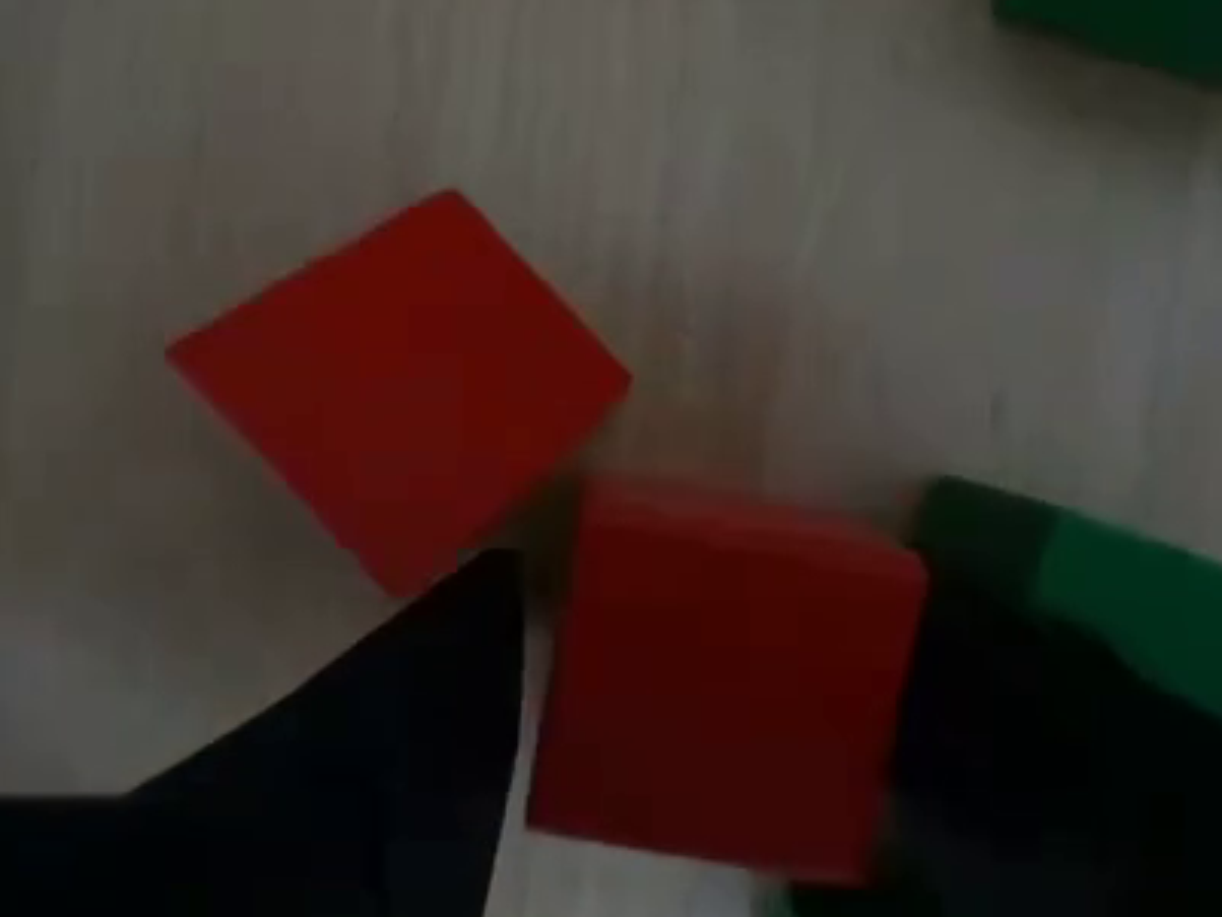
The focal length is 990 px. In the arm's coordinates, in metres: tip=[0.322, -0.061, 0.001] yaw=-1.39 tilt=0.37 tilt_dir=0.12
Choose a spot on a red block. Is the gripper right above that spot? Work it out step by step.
Red block: at (723, 671)
Going straight down, the gripper lands at: (701, 595)
Offset right in the picture ~ -0.001 m
Offset up in the picture ~ -0.003 m
Picture right, in the arm's axes = (cos(yaw), sin(yaw)) = (cos(-1.39), sin(-1.39)) = (0.180, -0.984)
Picture up, in the arm's axes = (-sin(yaw), cos(yaw)) = (0.984, 0.180)
Move = offset right * picture right + offset up * picture up = -0.001 * (0.180, -0.984) + (-0.003) * (0.984, 0.180) = (-0.003, 0.000) m
New position = tip + move = (0.322, -0.061) + (-0.003, 0.000) = (0.319, -0.061) m
Distance to move = sqrt((-0.003)**2 + 0.000**2) = 0.003 m
Lined up (within 0.02 m)? 0.003 < 0.02, so yes
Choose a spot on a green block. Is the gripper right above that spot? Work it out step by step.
Green block: at (1150, 632)
Going straight down, the gripper lands at: (701, 595)
Offset right in the picture ~ 0.036 m
Offset up in the picture ~ 0.001 m
Picture right, in the arm's axes = (cos(yaw), sin(yaw)) = (cos(-1.39), sin(-1.39)) = (0.180, -0.984)
Picture up, in the arm's axes = (-sin(yaw), cos(yaw)) = (0.984, 0.180)
Move = offset right * picture right + offset up * picture up = 0.036 * (0.180, -0.984) + 0.001 * (0.984, 0.180) = (0.007, -0.035) m
New position = tip + move = (0.322, -0.061) + (0.007, -0.035) = (0.329, -0.096) m
Distance to move = sqrt(0.007**2 + (-0.035)**2) = 0.036 m
Lined up (within 0.02 m)? 0.036 >= 0.02, so no
